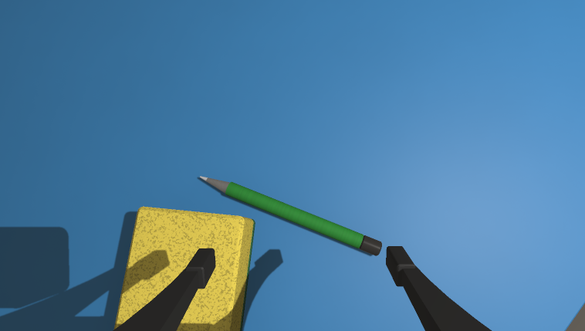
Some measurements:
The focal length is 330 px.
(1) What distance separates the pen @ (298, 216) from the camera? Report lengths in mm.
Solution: Approx. 218 mm.
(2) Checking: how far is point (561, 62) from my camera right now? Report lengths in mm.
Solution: Approx. 238 mm.
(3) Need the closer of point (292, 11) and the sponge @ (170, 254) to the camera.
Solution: The sponge @ (170, 254).
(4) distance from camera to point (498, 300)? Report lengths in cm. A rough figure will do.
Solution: Approx. 21 cm.
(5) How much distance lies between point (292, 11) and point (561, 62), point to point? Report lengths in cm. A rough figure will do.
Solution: Approx. 21 cm.
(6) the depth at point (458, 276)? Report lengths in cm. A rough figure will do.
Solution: Approx. 21 cm.
